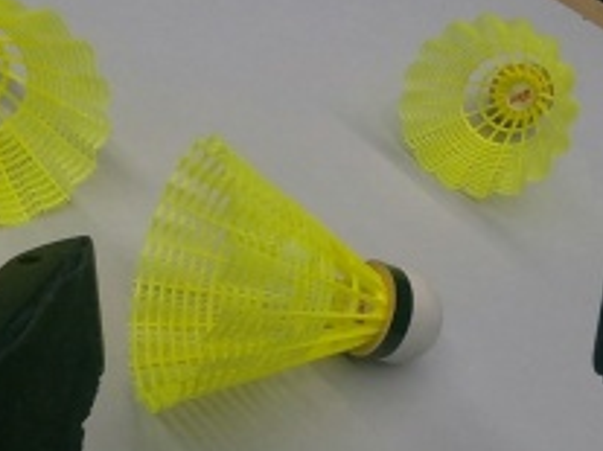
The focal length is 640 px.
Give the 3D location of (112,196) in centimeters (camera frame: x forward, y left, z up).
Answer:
(19.9, 6.0, 0.9)

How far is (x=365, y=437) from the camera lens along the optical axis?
167 mm

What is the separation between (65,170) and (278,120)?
8.7 centimetres

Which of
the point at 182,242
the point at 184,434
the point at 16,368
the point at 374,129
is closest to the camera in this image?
the point at 16,368

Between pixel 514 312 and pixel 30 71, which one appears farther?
pixel 514 312

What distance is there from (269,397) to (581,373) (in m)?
0.10

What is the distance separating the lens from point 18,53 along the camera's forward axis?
191 mm

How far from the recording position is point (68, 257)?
3.48 inches

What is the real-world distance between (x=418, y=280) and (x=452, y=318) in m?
0.04

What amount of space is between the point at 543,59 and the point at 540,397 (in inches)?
4.77

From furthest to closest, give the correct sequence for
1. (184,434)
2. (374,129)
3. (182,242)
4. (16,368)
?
(374,129) > (182,242) > (184,434) > (16,368)

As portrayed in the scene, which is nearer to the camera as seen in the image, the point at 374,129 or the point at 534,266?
the point at 534,266

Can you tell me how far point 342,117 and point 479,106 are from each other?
0.201ft

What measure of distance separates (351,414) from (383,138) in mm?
122

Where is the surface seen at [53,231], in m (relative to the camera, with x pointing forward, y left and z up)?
(0.184, 0.072, -0.002)

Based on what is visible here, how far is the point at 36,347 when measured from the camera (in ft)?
0.24

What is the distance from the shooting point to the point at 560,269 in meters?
0.23

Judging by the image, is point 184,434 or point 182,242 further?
point 182,242

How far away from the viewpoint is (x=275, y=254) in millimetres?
135

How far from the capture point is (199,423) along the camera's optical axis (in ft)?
0.52

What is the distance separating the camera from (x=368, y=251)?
212 mm

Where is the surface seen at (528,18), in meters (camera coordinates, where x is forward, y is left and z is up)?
(0.366, -0.131, 0.119)

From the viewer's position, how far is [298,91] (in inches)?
10.30
